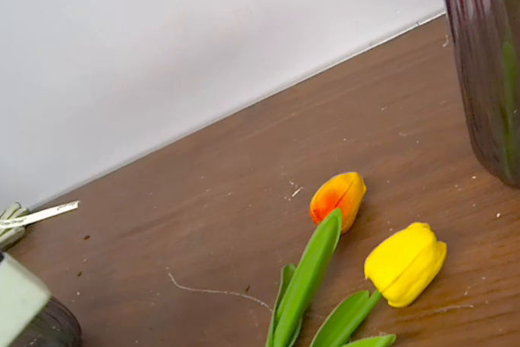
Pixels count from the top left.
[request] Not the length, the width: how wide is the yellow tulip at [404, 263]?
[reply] roughly 4.2 centimeters
